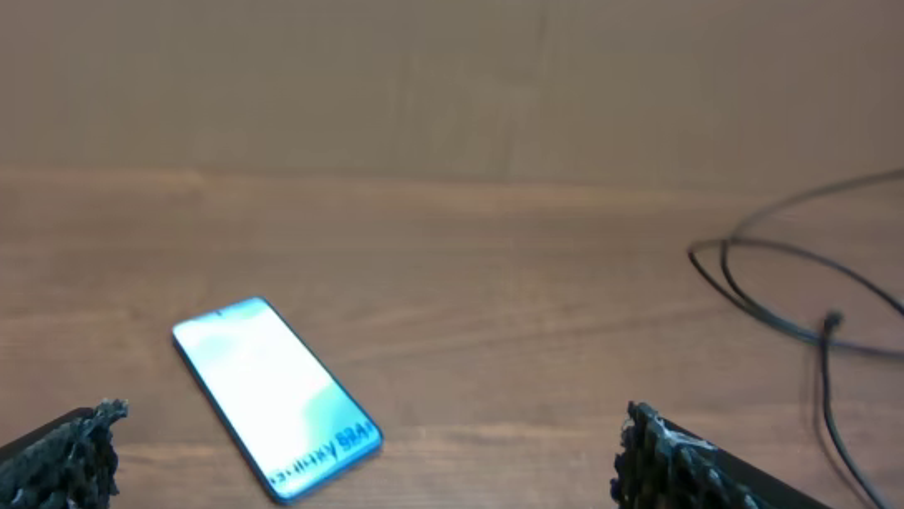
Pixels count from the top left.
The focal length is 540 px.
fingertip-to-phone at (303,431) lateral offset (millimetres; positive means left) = 42
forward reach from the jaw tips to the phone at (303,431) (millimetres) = 170
